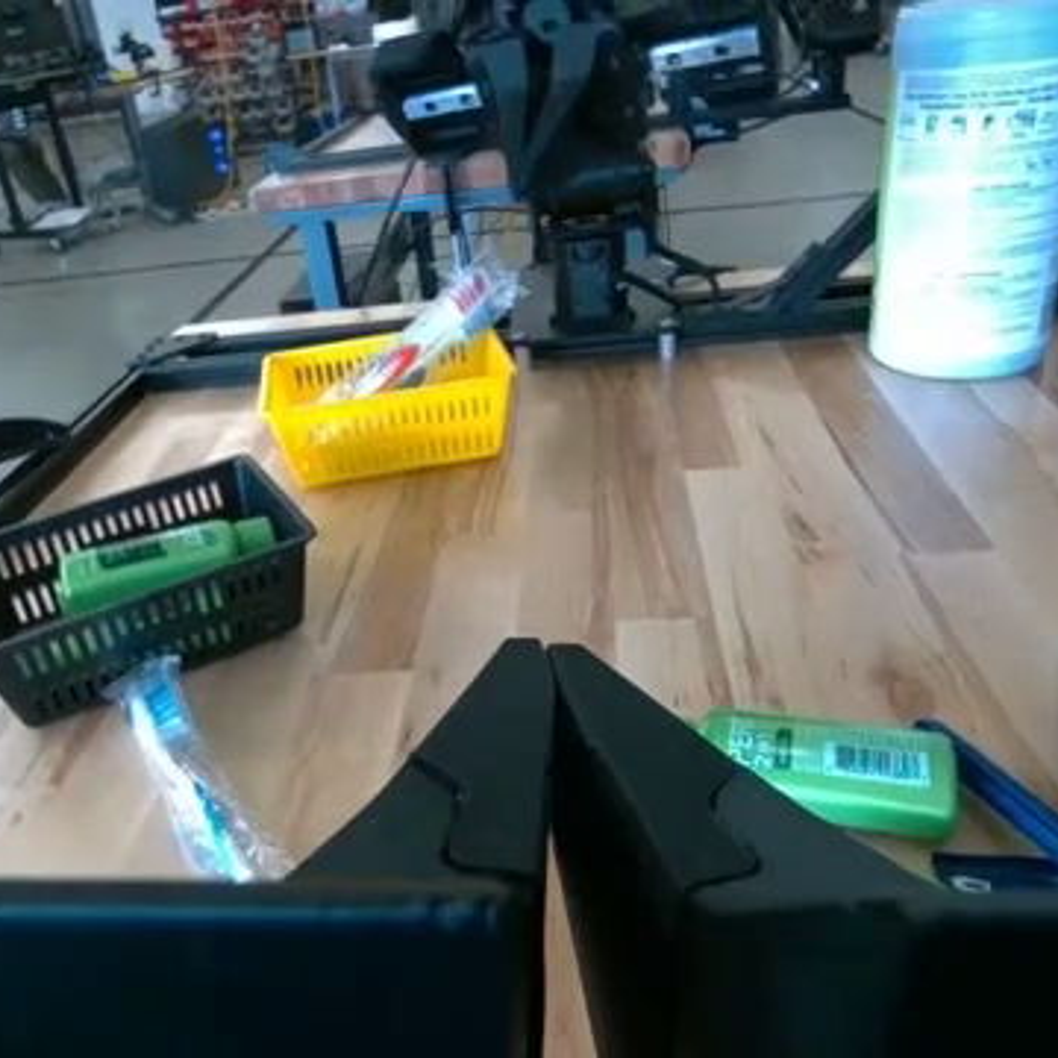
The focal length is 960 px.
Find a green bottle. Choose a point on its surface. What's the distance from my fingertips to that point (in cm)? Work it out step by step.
Where the fingertips would meet: at (543, 703), depth ≈ 11.0 cm
Green bottle: at (113, 574), depth ≈ 43.3 cm
Forward = object depth - fingertip depth = 43.3 - 11.0 = 32.3 cm
Right of the fingertips ≈ -16.6 cm
Down from the fingertips ≈ -0.2 cm
Total distance = sqrt(forward^2 + right^2 + down^2) = sqrt(32.3^2 + (-16.6)^2 + (-0.2)^2) = 36.3 cm
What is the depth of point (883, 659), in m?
0.385
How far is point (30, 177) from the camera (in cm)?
511.6
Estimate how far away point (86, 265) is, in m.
4.987
